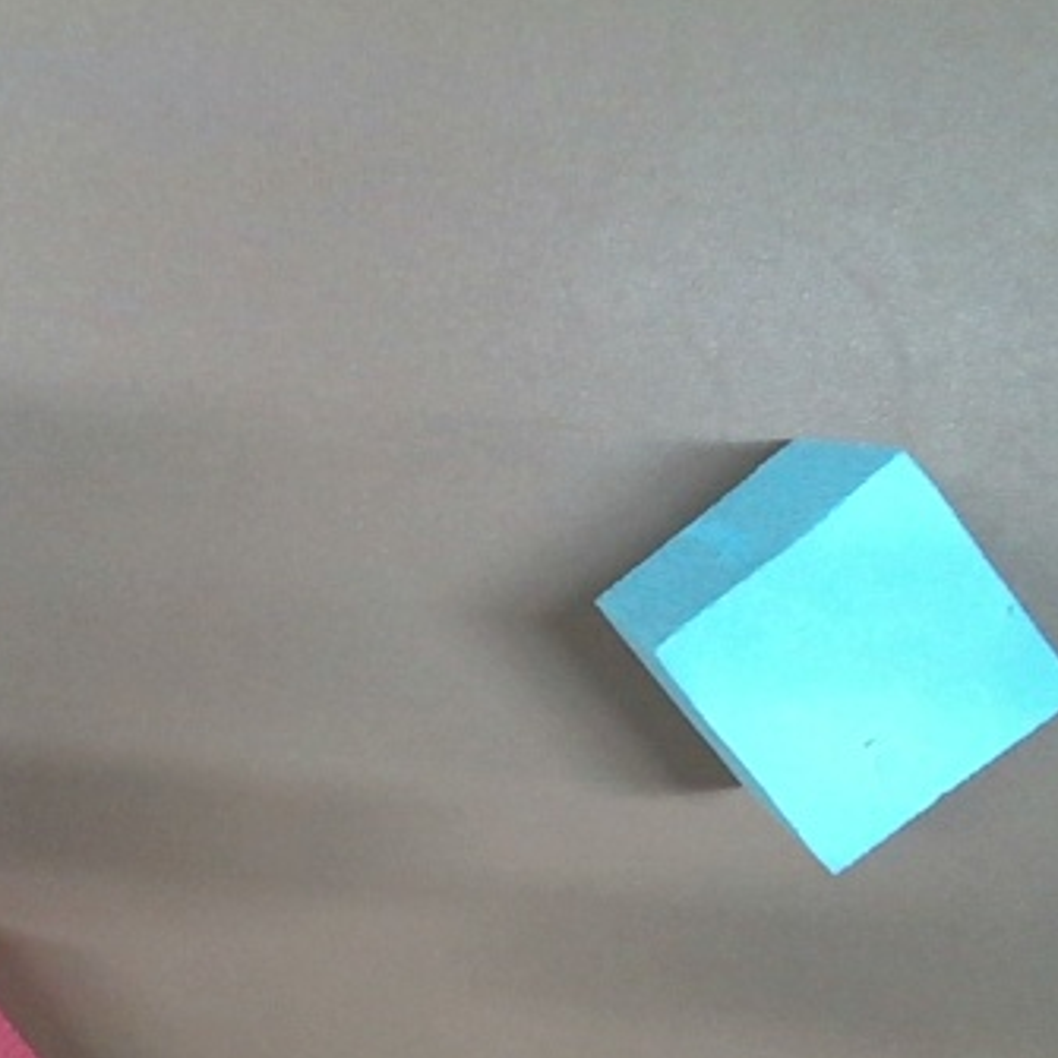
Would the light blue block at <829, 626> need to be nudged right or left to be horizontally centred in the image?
left

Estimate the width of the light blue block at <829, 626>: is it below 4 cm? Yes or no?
No

